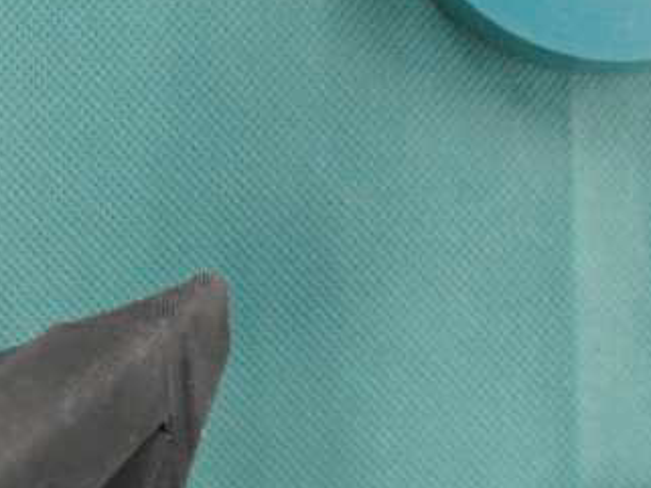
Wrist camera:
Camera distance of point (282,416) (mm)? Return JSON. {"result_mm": 219}
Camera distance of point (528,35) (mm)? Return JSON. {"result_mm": 204}
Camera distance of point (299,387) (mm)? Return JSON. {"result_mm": 219}
